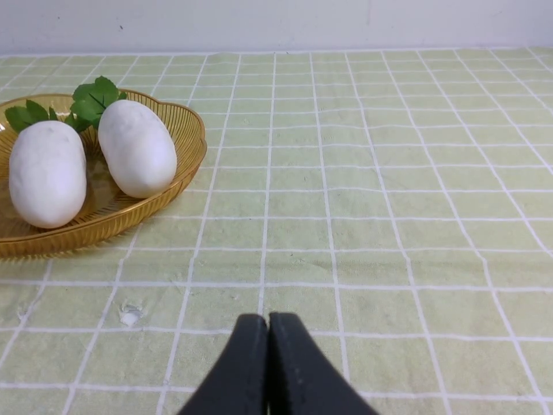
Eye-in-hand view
**Question:** Is the spot at pixel 453,185 in excess of 90 centimetres from the lens?
**Answer:** no

**Question:** The spot at pixel 421,59 — depth? Tell me briefly.
**Answer:** Looks like 72 centimetres.

**Question:** how far away is the spot at pixel 143,124 from the camera in this shot
Tell me briefly.
**Answer:** Roughly 42 centimetres from the viewpoint.

**Question:** Camera-to-spot at pixel 399,76 range? Tell me briefly.
**Answer:** About 67 centimetres.

**Question:** Depth to the spot at pixel 155,134, please. Tell me briefly.
**Answer:** Roughly 42 centimetres from the viewpoint.

**Question:** What's the range from the camera to the spot at pixel 160,310? Answer in a sentence.
**Answer:** The spot at pixel 160,310 sits about 33 centimetres away.

**Question:** What is the distance between the camera and the spot at pixel 212,153? Answer in a sentence.
**Answer:** That's 51 centimetres.

